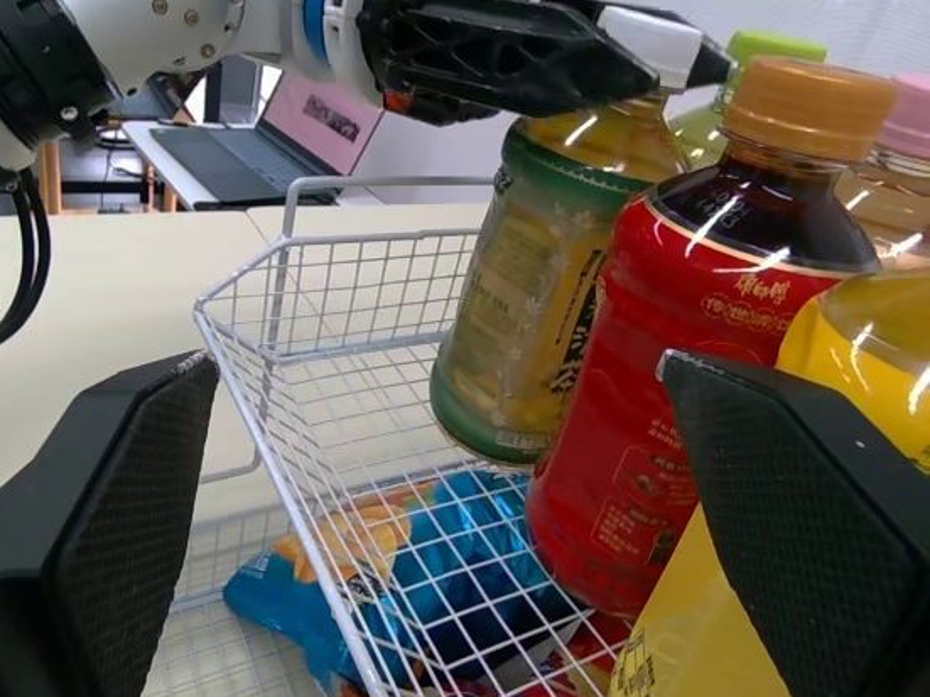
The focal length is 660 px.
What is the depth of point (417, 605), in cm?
25.7
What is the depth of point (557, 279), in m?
0.207
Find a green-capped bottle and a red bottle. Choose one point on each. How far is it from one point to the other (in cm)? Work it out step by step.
Green-capped bottle: pixel (508, 365), depth ≈ 22.9 cm
Red bottle: pixel (718, 255), depth ≈ 14.3 cm
Offset across the image ≈ 4.4 cm
Depth offset = 22.9 - 14.3 = 8.6 cm
Total distance = sqrt(offset across the image^2 + depth offset^2) = sqrt(4.4^2 + 8.6^2) = 9.7 cm
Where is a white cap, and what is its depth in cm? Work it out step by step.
Location: (665, 44)
Edge pixels: (606, 33), (693, 62)
Span in pixels = sqrt((693 - 606)^2 + (62 - 33)^2) = 92 px
Physical span ≈ 2.3 cm
Distance from the camera = focal length * physical span / span in pixels = 660 * 2.3 / 92 = 16.5 cm
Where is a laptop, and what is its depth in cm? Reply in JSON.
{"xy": [313, 130], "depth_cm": 114.8}
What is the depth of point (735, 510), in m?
0.085
